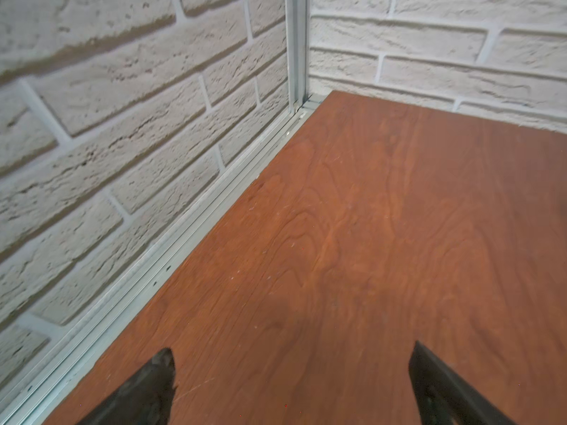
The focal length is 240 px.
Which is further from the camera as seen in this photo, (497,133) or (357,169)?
(497,133)

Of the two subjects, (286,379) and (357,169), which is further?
(357,169)

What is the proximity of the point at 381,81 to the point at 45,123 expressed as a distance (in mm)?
479

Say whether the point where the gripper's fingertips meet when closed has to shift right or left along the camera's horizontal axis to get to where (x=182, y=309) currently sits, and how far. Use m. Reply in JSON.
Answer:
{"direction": "left", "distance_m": 0.098}

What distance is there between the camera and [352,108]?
44.9cm

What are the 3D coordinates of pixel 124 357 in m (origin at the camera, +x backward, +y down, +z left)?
(-0.203, 0.115, 0.134)

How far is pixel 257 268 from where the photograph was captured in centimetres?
24.8

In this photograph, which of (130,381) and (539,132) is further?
(539,132)

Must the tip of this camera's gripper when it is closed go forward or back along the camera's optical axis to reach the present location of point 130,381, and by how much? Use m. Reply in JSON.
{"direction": "back", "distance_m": 0.020}

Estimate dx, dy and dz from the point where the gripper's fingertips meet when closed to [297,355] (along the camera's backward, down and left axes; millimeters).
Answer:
(-99, 56, -8)

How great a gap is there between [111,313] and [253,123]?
0.326 m

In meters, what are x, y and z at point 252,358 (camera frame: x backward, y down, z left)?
(-0.193, 0.113, 0.025)

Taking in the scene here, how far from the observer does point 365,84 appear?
1.535 ft

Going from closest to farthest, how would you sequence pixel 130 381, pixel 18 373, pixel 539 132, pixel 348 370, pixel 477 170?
pixel 130 381 < pixel 348 370 < pixel 18 373 < pixel 477 170 < pixel 539 132

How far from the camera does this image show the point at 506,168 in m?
0.314

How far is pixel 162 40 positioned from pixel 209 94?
0.080m

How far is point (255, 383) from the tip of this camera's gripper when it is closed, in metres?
0.116

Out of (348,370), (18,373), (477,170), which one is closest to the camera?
(348,370)

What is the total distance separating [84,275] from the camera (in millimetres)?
252

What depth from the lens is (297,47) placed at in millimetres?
455

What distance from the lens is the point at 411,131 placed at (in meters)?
0.387

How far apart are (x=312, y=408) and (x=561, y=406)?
0.176 m

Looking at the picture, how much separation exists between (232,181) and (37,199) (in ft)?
0.746

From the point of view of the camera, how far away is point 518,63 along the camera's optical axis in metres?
0.344

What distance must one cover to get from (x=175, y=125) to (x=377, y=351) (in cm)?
30.6

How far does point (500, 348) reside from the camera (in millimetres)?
179

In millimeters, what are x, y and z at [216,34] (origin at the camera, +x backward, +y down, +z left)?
(-303, -204, 81)
